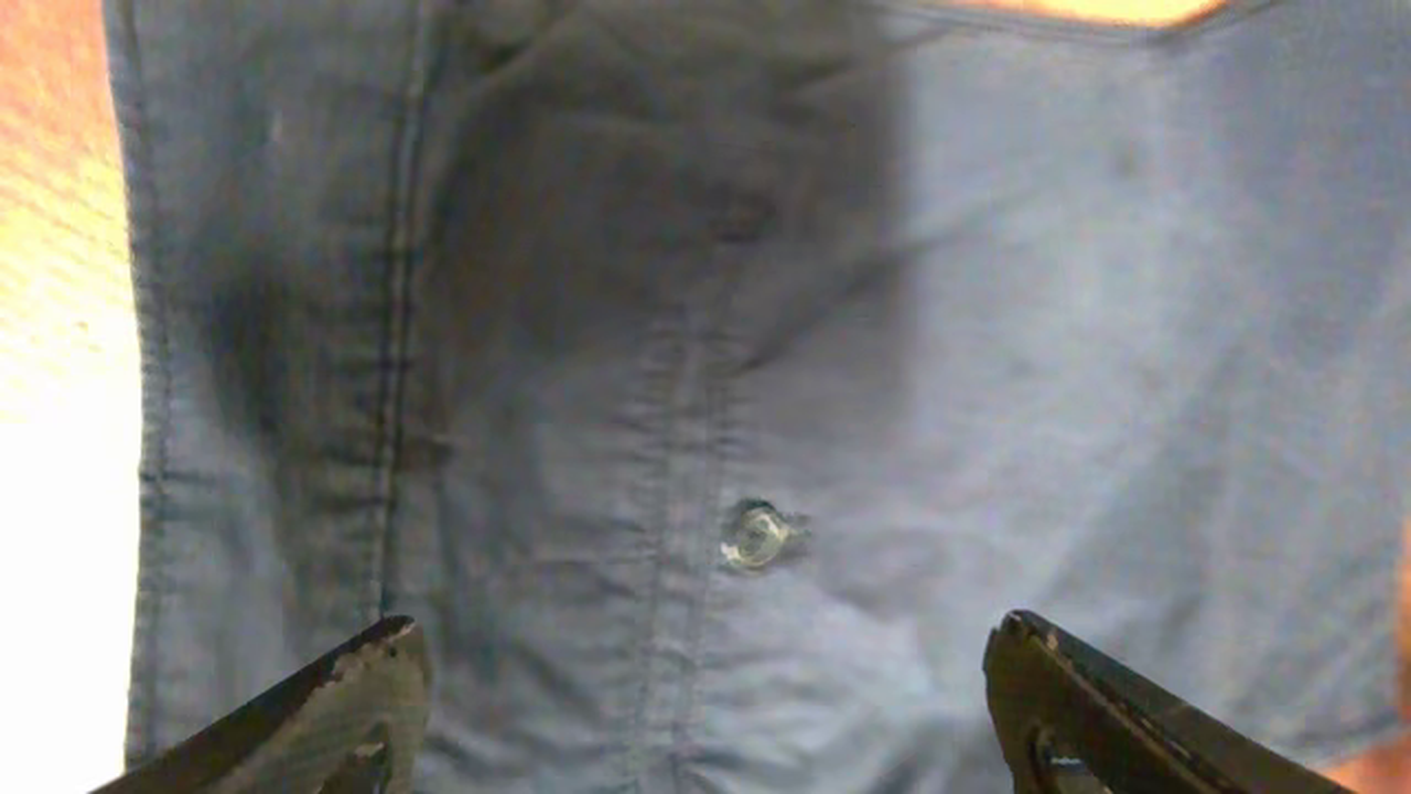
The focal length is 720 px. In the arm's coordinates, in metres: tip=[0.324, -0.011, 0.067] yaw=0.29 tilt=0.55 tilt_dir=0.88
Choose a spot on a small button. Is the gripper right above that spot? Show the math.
Small button: at (761, 532)
Going straight down, the gripper lands at: (551, 493)
Offset right in the image ~ 0.055 m
Offset up in the image ~ -0.018 m
Image right, in the arm's axes = (cos(yaw), sin(yaw)) = (cos(0.29), sin(0.29)) = (0.958, 0.286)
Image up, in the arm's axes = (-sin(yaw), cos(yaw)) = (-0.286, 0.958)
Move = offset right * image right + offset up * image up = 0.055 * (0.958, 0.286) + (-0.018) * (-0.286, 0.958) = (0.058, -0.002) m
New position = tip + move = (0.324, -0.011) + (0.058, -0.002) = (0.382, -0.013) m
Distance to move = sqrt(0.058**2 + (-0.002)**2) = 0.058 m
Lined up (within 0.02 m)? 0.058 >= 0.02, so no
